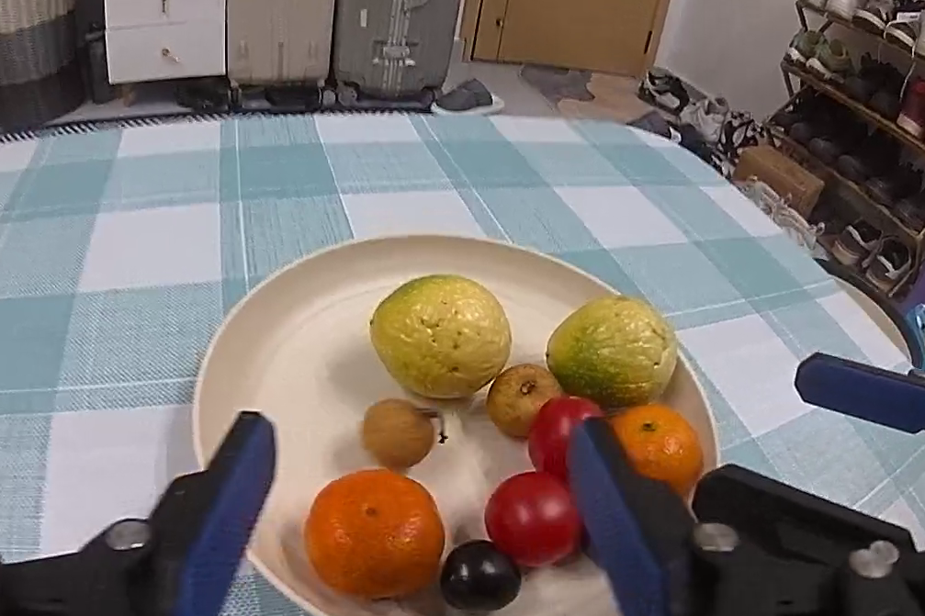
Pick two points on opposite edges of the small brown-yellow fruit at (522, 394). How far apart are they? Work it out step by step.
True size ≈ 3.4 cm
Edges: (496, 425), (545, 368)
Size in the image = √((545 - 496)² + (425 - 368)²) = 75 px
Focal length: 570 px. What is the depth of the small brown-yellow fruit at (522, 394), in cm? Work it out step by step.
Distance = focal length · true size / size in the image = 570 · 3.4 / 75 = 25.8 cm
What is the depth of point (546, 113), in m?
2.10
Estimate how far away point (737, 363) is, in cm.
32.1
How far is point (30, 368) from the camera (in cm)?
24.5
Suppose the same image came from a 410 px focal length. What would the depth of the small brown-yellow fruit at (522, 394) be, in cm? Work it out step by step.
Distance = focal length · true size / size in the image = 410 · 3.4 / 75 = 18.6 cm
